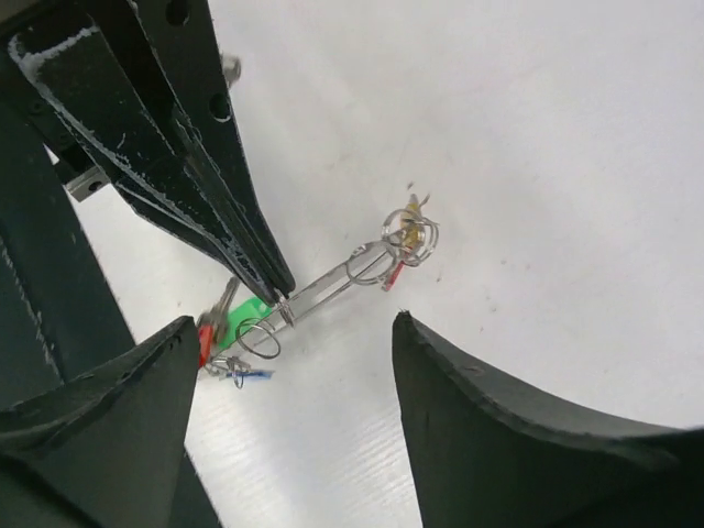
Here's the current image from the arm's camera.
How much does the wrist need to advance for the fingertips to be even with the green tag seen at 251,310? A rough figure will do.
~11 centimeters.
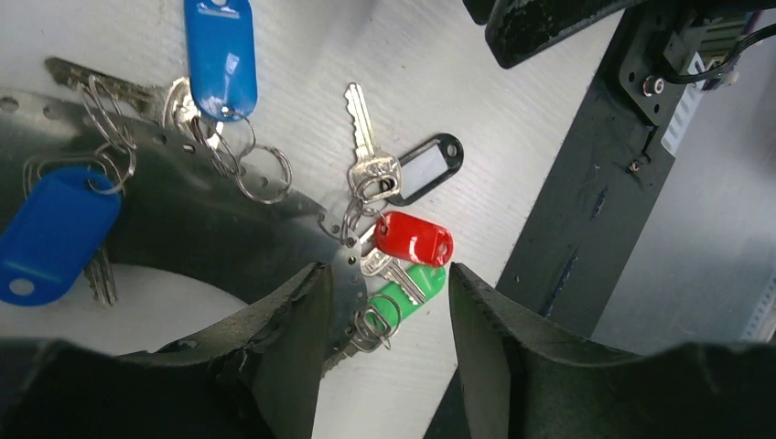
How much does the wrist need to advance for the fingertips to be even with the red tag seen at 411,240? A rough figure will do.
~4 centimeters.
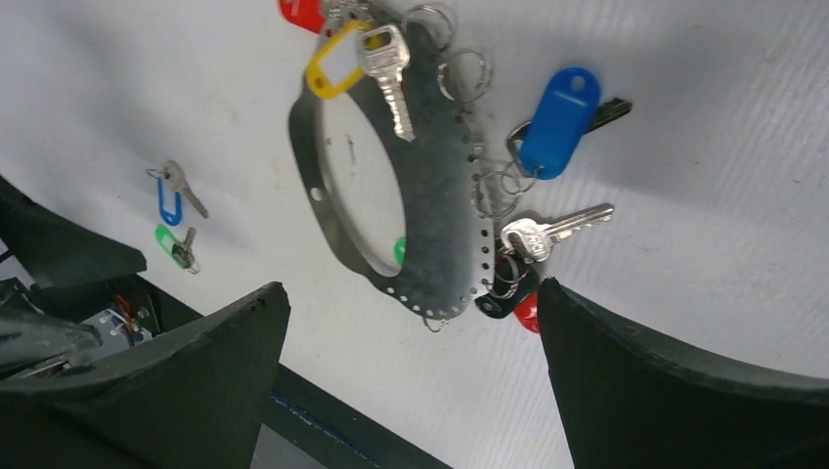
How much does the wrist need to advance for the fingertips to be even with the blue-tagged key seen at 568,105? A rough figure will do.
~7 centimeters.
